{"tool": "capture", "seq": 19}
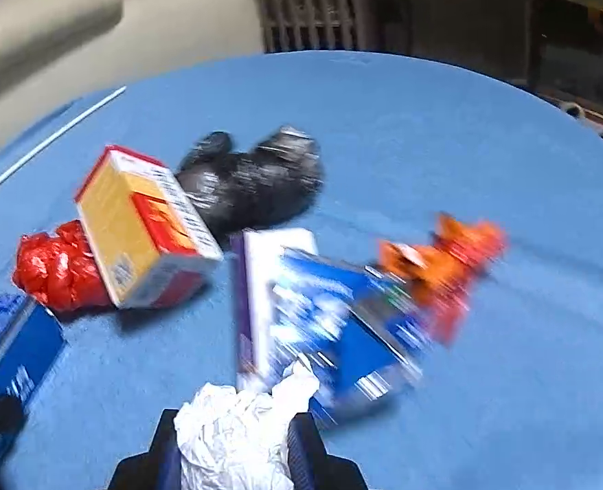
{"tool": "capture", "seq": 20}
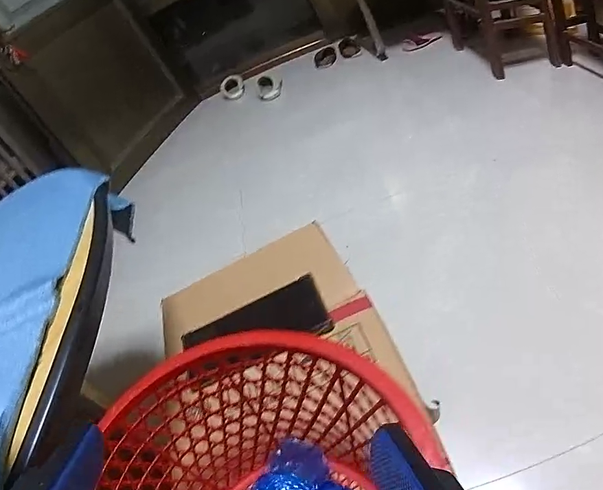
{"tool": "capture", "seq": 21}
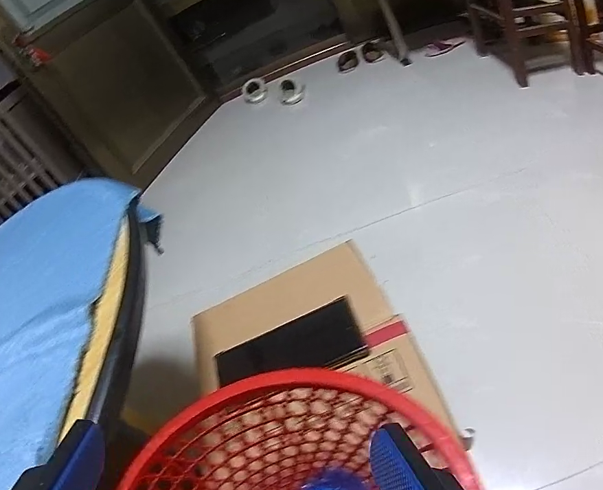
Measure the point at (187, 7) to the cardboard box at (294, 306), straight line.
237.3 centimeters
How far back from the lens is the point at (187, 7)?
218.6 centimeters
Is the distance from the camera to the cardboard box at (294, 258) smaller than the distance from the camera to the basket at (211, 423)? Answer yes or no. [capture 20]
no
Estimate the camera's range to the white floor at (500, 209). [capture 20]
104.4 centimeters
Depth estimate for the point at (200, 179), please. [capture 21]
189.4 centimeters
